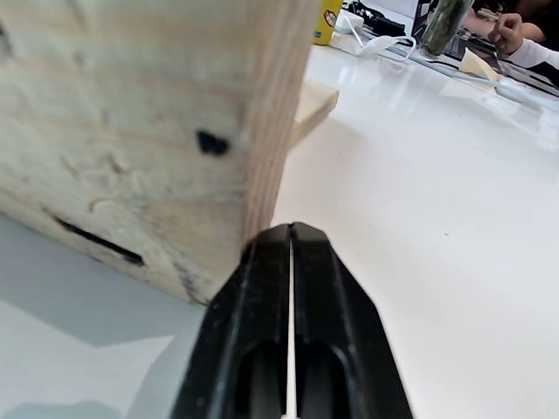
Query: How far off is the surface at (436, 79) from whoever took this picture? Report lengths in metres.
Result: About 0.479 metres from the camera.
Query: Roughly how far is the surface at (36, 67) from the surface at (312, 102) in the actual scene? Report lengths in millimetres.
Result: I'd say 207 millimetres.
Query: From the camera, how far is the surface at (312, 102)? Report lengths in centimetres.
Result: It's roughly 23.8 centimetres from the lens.
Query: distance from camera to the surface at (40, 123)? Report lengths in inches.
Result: 2.9 inches or so.
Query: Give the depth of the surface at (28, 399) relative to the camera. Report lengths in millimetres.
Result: Around 86 millimetres.
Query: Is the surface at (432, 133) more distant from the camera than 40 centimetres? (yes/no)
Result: No.
